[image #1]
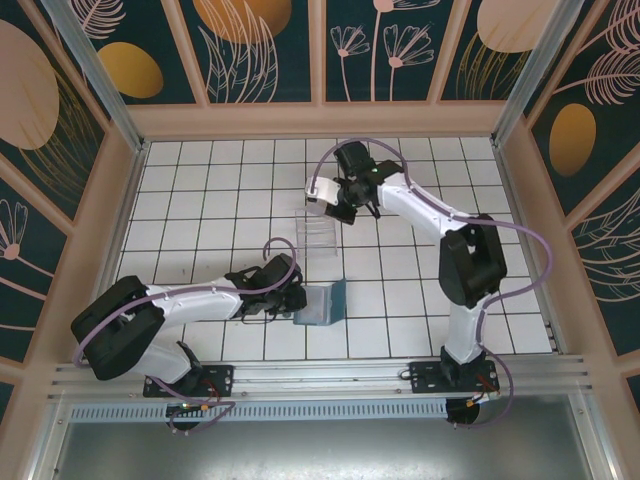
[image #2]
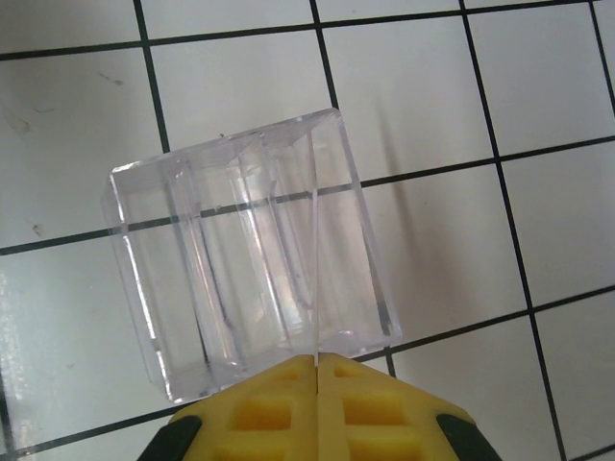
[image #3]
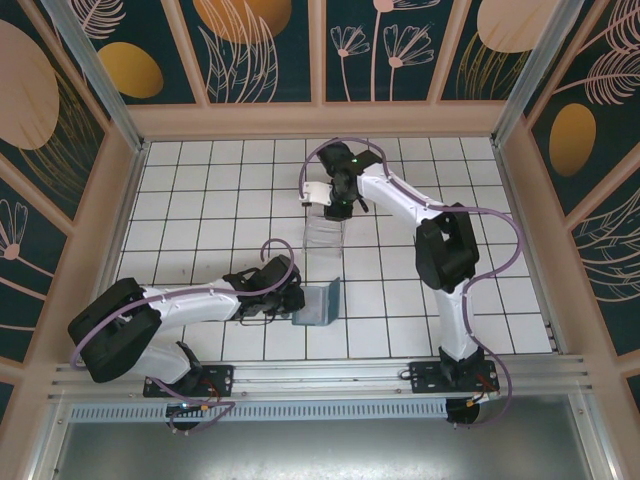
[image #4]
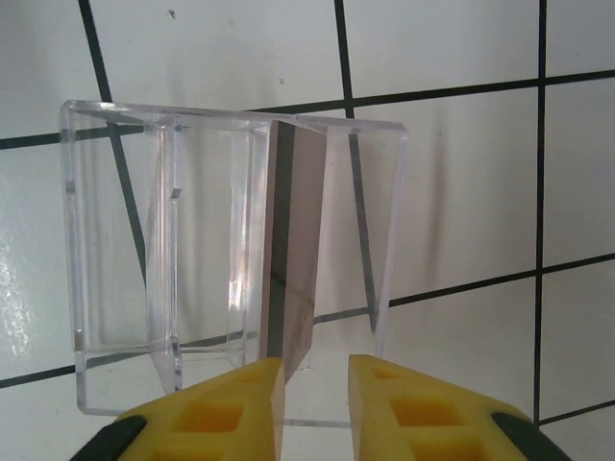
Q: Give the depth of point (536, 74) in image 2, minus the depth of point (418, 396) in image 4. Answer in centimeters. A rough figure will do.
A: 18
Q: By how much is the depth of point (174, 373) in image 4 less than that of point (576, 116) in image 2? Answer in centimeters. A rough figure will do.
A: 8
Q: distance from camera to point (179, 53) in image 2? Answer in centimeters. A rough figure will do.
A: 21
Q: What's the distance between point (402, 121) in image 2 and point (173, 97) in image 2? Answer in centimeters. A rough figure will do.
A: 14
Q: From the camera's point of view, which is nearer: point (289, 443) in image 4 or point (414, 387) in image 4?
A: point (414, 387) in image 4
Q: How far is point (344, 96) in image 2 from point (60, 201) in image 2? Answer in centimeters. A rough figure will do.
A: 17
